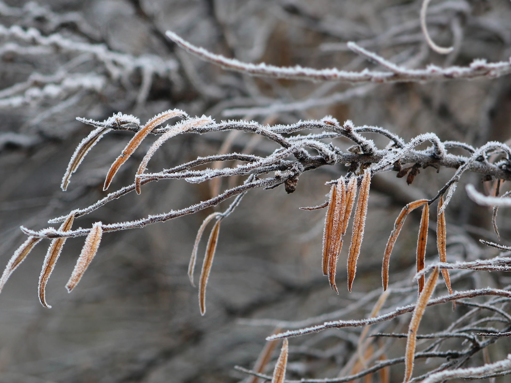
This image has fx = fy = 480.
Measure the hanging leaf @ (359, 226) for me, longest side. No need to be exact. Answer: close to 2 in
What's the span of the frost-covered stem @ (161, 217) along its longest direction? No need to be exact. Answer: 4 in.
